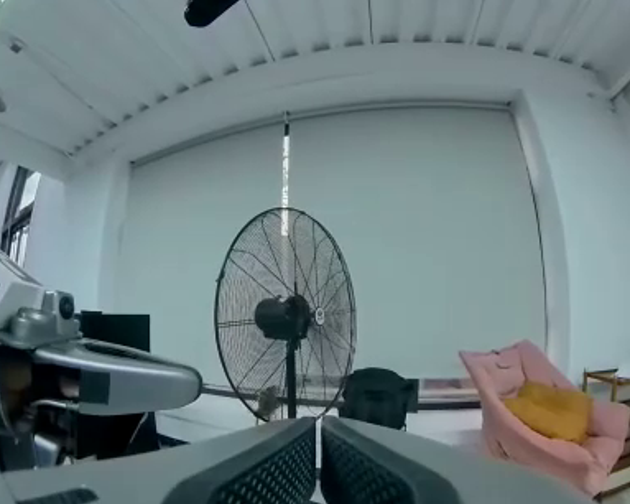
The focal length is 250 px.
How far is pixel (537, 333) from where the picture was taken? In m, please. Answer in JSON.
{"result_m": 1.19}
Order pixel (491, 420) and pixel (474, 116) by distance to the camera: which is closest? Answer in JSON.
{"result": "pixel (491, 420)"}
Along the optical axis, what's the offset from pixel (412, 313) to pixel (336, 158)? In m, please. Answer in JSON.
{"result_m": 0.35}
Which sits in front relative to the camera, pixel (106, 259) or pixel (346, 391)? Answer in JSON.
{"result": "pixel (346, 391)"}
